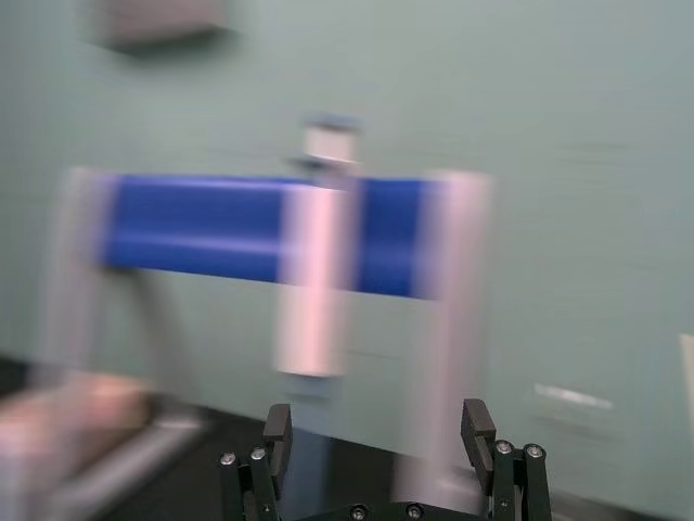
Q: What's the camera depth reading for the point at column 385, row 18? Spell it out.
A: Fifty-nine centimetres.
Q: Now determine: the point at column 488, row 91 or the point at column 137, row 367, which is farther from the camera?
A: The point at column 137, row 367.
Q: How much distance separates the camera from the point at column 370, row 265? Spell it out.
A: Twenty-five centimetres.
